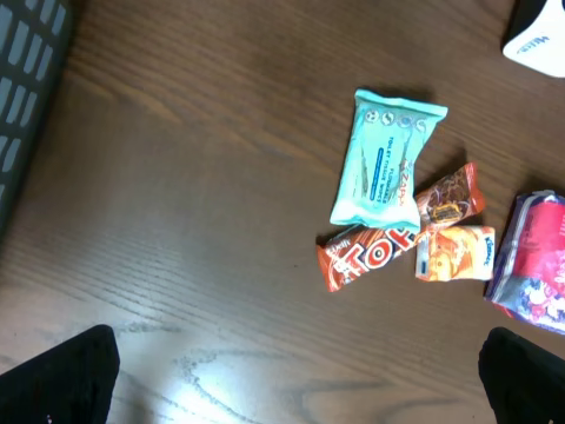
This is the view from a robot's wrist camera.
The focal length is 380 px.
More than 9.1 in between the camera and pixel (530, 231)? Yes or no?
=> yes
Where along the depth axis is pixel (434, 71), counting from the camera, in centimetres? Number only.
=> 38.3
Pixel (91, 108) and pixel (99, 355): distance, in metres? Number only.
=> 0.304
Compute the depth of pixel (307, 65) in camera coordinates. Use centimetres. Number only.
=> 36.5
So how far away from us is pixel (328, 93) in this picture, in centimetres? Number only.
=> 37.0
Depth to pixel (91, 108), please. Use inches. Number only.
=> 13.5
